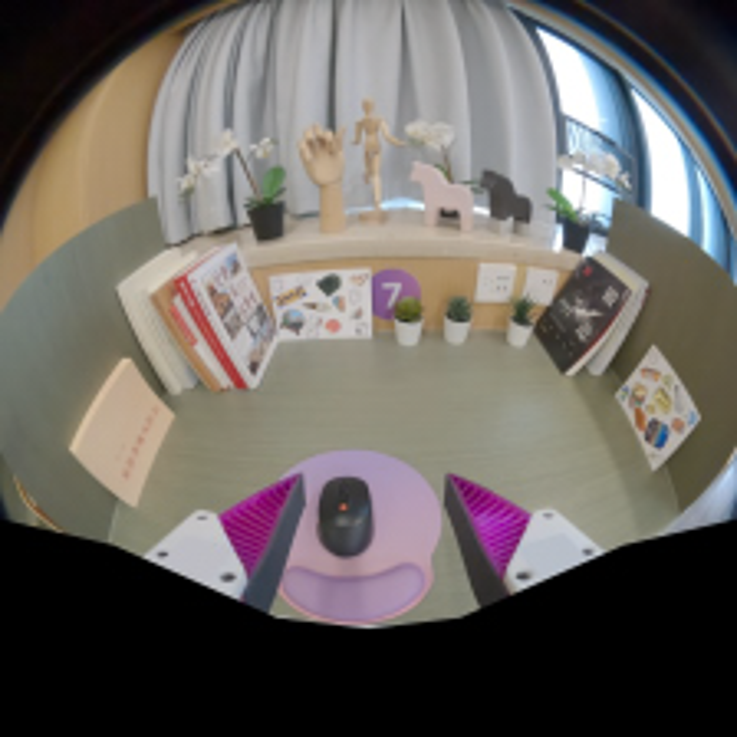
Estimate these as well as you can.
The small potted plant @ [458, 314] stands 95 millimetres high.
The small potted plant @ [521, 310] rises 101 millimetres from the tabletop.
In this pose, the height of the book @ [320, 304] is 136 millimetres.
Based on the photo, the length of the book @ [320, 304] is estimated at 215 millimetres.
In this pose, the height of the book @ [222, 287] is 229 millimetres.
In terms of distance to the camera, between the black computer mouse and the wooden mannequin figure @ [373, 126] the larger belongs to the wooden mannequin figure.
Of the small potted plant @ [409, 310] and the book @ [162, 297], the small potted plant is less tall.
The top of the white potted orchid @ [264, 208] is 449 millimetres above the tabletop.
